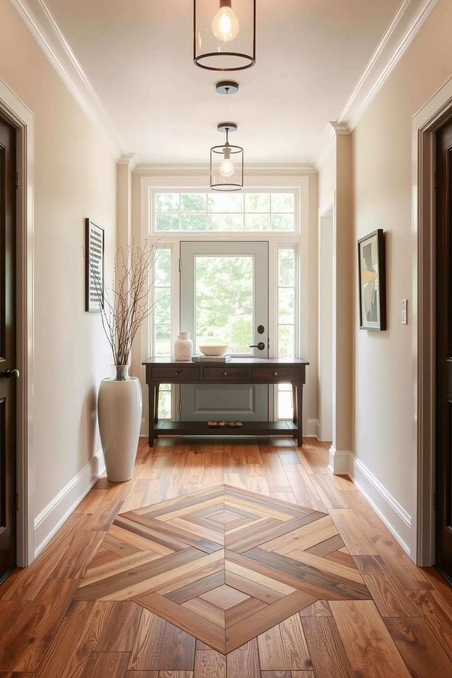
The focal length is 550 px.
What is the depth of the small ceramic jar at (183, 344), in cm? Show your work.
Opposite edges: (183, 331), (183, 361)
Real size ≈ 27.9 cm
Size in pixels = 361 - 331 = 30 px
Depth = focal length × real size / size in pixels = 550 × 27.9 / 30 = 511.5 cm
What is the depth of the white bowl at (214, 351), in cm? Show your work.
Opposite edges: (199, 349), (227, 348)
Real size ≈ 26.3 cm
Size in pixels = √((227 - 199)² + (349 - 348)²) = 28 px
Depth = focal length × real size / size in pixels = 550 × 26.3 / 28 = 516.6 cm
